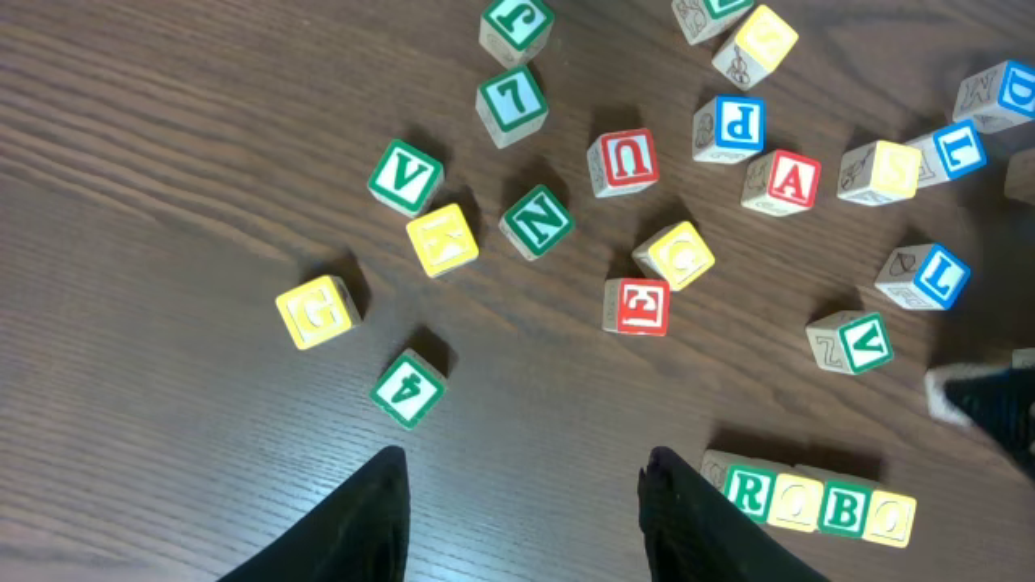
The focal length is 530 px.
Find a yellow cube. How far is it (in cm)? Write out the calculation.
Location: (440, 233)
Edges: (431, 214), (454, 267)
Size in pixels = √((454 - 431)² + (267 - 214)²) = 58 px
True size ≈ 3.1 cm
Distance = focal length · true size / size in pixels = 530 · 3.1 / 58 = 28.3 cm
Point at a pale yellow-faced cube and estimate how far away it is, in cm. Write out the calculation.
Location: (893, 508)
Edges: (885, 543), (895, 496)
Size in pixels = √((895 - 885)² + (543 - 496)²) = 48 px
True size ≈ 2.8 cm
Distance = focal length · true size / size in pixels = 530 · 2.8 / 48 = 30.9 cm
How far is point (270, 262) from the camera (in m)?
0.29
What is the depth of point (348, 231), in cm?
30.1
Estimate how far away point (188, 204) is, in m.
0.29
